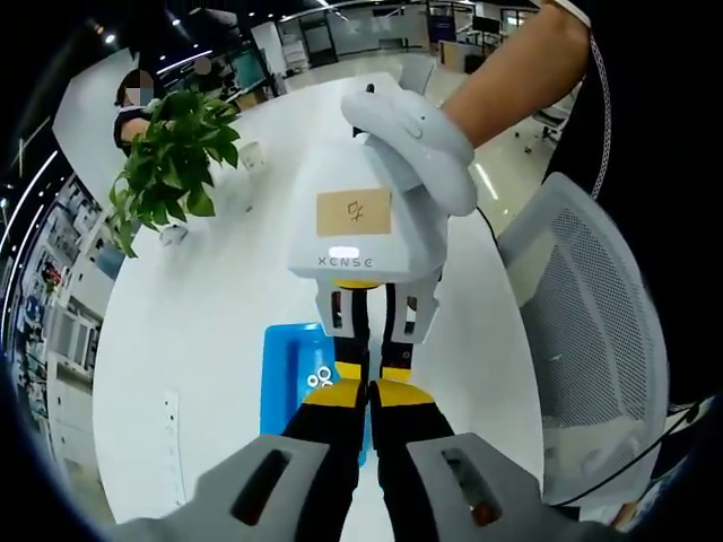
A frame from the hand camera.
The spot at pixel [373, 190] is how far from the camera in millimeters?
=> ~74 mm
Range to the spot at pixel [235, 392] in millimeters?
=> ~287 mm
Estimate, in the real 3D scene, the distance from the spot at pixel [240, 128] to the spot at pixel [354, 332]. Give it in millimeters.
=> ~1259 mm
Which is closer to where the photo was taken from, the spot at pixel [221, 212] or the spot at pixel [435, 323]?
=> the spot at pixel [435, 323]
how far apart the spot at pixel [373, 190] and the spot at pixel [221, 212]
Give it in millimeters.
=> ~601 mm
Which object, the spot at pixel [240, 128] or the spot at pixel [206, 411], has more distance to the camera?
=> the spot at pixel [240, 128]
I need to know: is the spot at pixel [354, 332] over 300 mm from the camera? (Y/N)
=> N
